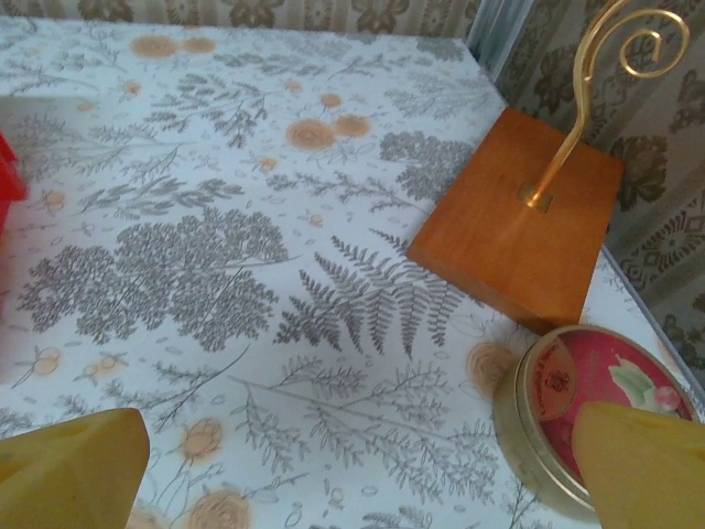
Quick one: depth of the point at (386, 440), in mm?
233
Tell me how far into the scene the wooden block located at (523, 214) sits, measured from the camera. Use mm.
330
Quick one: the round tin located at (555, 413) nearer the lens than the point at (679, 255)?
Yes.
